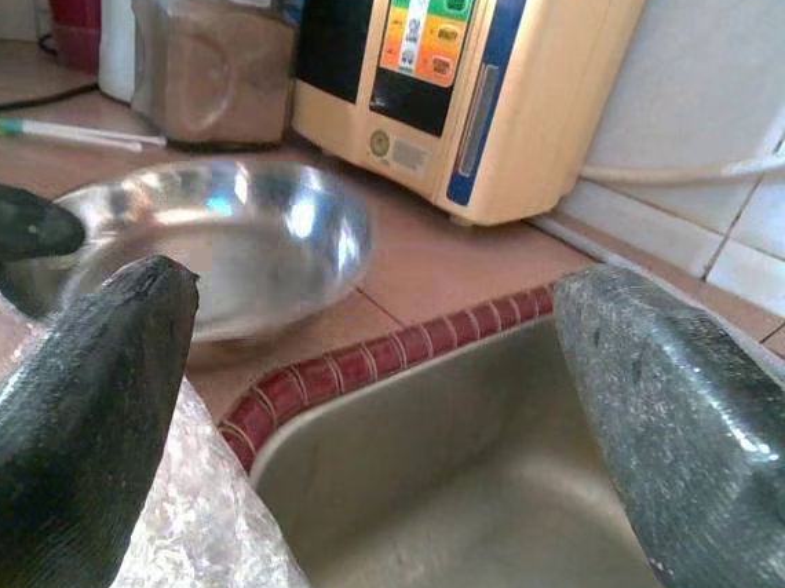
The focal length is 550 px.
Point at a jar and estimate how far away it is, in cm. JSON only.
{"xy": [214, 30], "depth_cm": 40.2}
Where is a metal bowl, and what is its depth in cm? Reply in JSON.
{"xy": [276, 237], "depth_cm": 29.6}
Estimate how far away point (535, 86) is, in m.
0.325
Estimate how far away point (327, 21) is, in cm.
42.4
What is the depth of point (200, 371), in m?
0.219
